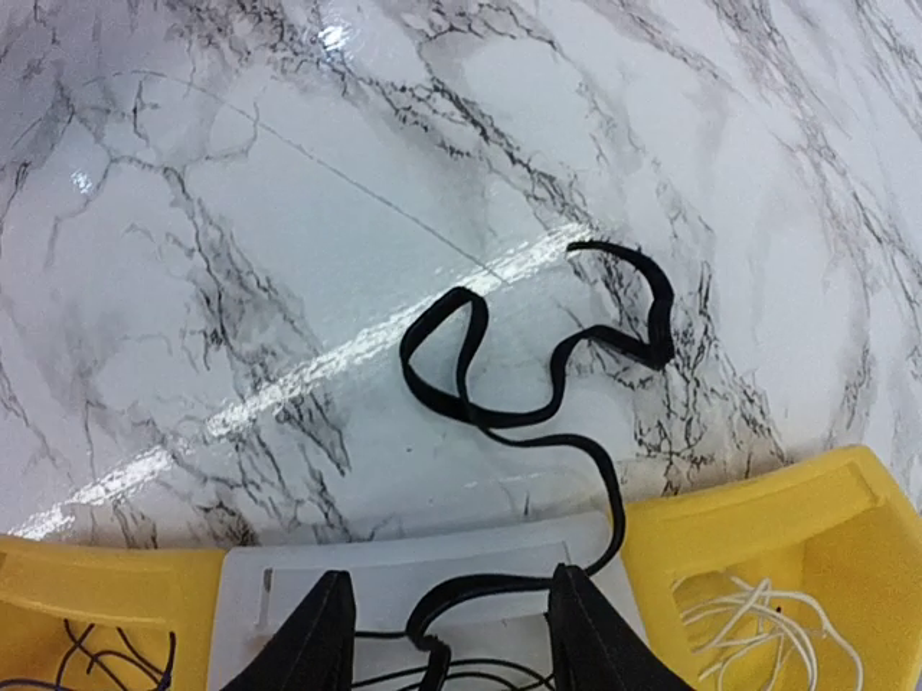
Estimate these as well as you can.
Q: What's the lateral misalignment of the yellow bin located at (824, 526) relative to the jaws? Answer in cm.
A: right 13.0
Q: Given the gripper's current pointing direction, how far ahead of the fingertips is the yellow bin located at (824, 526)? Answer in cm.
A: 2.7
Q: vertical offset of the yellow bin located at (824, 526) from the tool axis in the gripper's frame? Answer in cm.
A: down 2.7
